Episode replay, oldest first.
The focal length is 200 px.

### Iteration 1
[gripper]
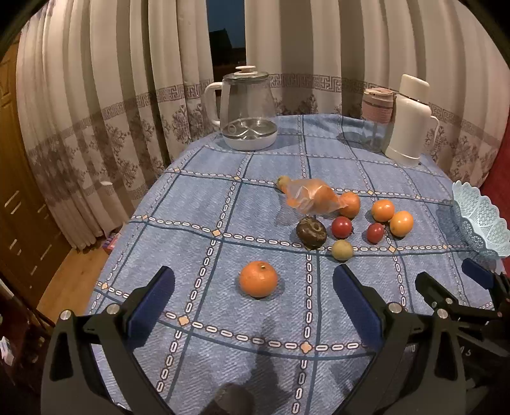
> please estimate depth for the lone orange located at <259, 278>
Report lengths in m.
I'd estimate 0.186 m.

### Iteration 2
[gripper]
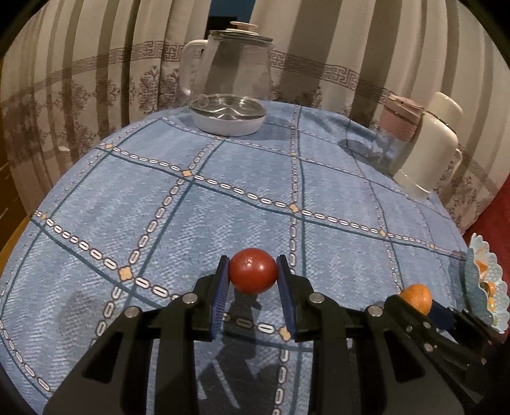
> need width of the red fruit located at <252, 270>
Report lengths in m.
0.030 m, roughly.
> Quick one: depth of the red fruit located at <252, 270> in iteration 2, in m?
Depth: 0.107 m.
